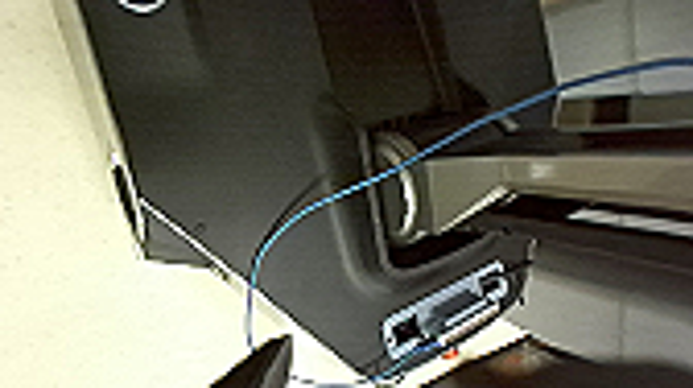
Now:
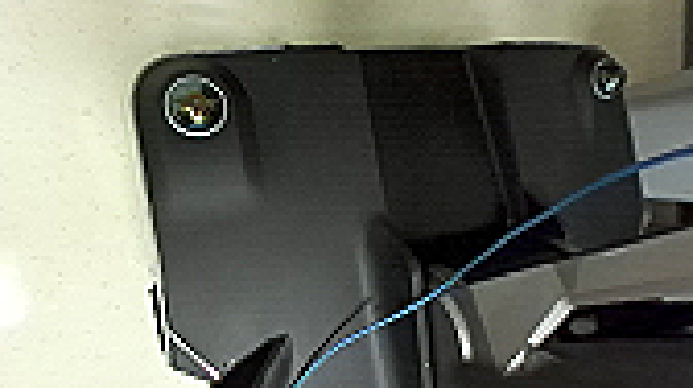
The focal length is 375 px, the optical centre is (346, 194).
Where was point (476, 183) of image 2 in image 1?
[413, 74]
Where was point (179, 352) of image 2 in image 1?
[150, 218]
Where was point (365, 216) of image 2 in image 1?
[313, 94]
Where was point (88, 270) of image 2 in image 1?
[36, 191]
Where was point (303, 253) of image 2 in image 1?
[258, 128]
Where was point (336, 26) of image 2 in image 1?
out of view
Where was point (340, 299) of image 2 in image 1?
[297, 168]
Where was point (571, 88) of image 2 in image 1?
out of view
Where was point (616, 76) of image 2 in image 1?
out of view
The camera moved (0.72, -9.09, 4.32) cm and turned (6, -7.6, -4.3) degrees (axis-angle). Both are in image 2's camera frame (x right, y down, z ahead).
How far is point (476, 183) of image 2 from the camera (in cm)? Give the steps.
Same point in image 1: (413, 74)
Lens distortion: small
Corrected for the turn = (413, 74) rotated by (-6, 7.6, 4.3) degrees = (471, 120)
Shift in y = 120 - 183 = -63 px
Pixels from centre = 120 - 194 = -74 px
Depth = (focal length * move down - pixels from centre * move ahead) / shift = (375 * (-9.09) - (-74) * 4.32) / (-63) = (-3408.75 - (-319.68)) / (-63) = -3089.07 / (-63) = 49.0 cm
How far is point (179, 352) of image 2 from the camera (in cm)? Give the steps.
Same point in image 1: (150, 218)
Lens distortion: small
Corrected for the turn = (150, 218) rotated by (-6, 7.6, 4.3) degrees = (205, 243)
Shift in y = 243 - 352 = -109 px
Pixels from centre = 243 - 194 = 49 px
Depth = (focal length * move down - pixels from centre * move ahead) / shift = (375 * (-9.09) - 49 * 4.32) / (-109) = (-3408.75 - 211.68) / (-109) = -3620.43 / (-109) = 33.2 cm
